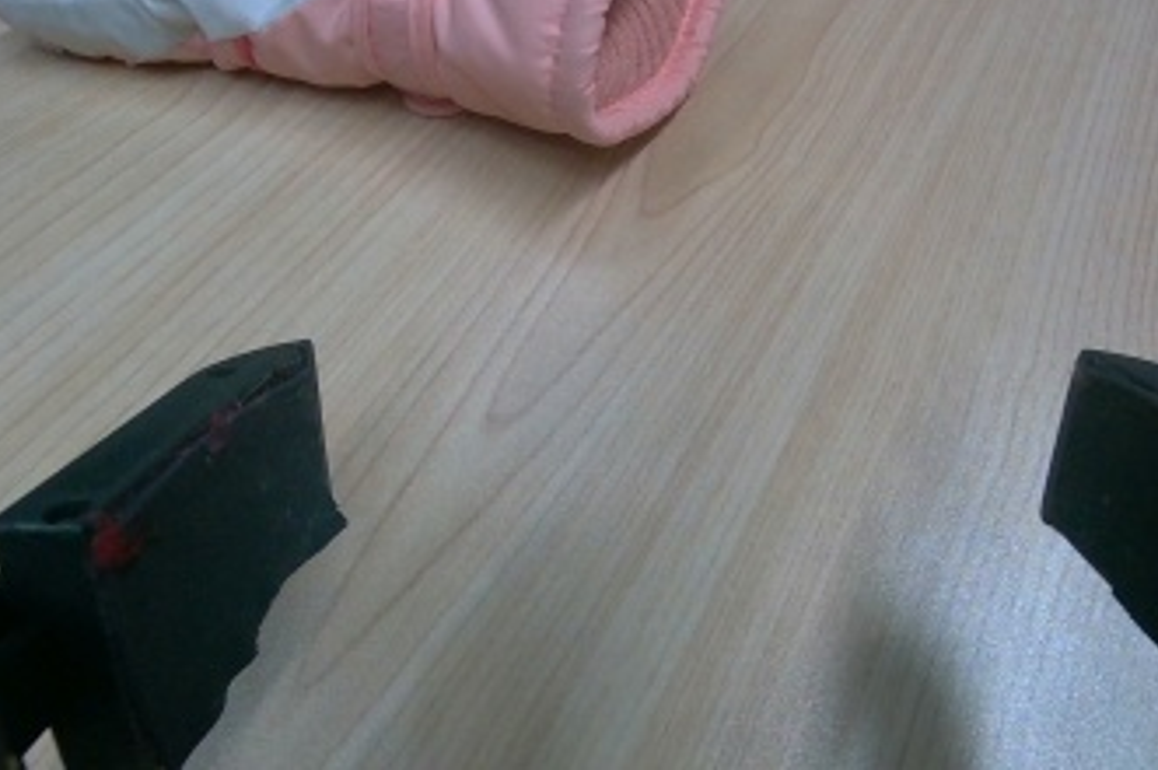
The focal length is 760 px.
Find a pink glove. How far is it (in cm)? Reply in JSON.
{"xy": [540, 26], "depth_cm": 14.8}
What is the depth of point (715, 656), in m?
0.111
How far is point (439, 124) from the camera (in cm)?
18.7
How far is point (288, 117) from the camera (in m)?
0.190
